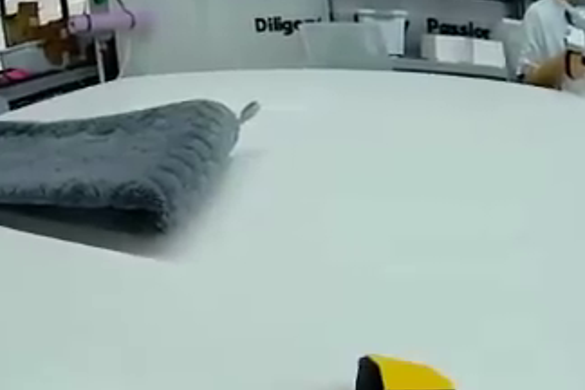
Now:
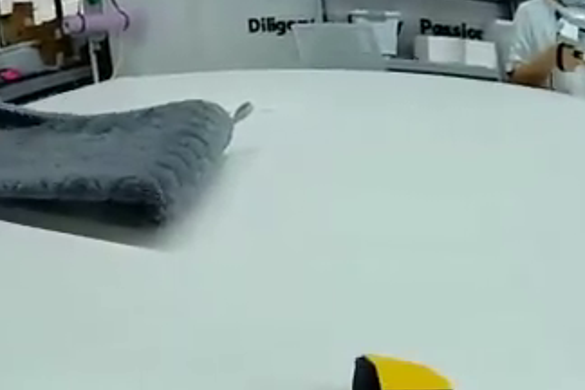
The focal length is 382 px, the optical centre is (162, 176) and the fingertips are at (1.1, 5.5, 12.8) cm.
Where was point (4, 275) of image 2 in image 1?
[0, 284]
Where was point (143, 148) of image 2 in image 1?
[145, 151]
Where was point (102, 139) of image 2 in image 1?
[103, 141]
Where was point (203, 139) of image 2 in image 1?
[207, 141]
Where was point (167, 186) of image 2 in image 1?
[169, 192]
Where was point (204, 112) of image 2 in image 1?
[209, 113]
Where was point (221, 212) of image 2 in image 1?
[225, 215]
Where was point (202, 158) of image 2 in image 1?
[207, 160]
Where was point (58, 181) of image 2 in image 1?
[57, 187]
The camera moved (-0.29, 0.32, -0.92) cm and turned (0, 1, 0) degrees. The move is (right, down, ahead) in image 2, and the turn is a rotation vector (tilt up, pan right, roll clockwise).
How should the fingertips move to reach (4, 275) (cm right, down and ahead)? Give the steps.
Same point in image 1: (0, 284)
Lens distortion: too large to triangulate
Depth ≈ 22.3 cm
Right of the camera ≈ -10.0 cm
Down from the camera ≈ 6.3 cm
From the fingertips = (right, down, depth) - fingertips = (-10.0, 6.3, 22.3) - (1.1, 5.5, 12.8) = (-11.1, 0.8, 9.5) cm
Is that point where the fingertips would close? no
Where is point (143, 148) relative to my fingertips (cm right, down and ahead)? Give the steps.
Same point in image 1: (145, 151)
Lens distortion: small
With the camera's turn undone = (145, 151) rotated by (0, -1, 0) degrees = (138, 151)
Shift in x = 138 - 143 = -5 px, too small to triangulate
Depth ≈ 30.1 cm
Right of the camera = (x - centre x) × depth / focal length = (143 - 162) × 30.1 / 382 = -1.5 cm
Down from the camera = (y - centre y) × depth / focal length = (148 - 176) × 30.1 / 382 = -2.2 cm
From the fingertips = (right, down, depth) - fingertips = (-1.5, -2.2, 30.1) - (1.1, 5.5, 12.8) = (-2.6, -7.7, 17.3) cm
Is that point where the fingertips would close? no
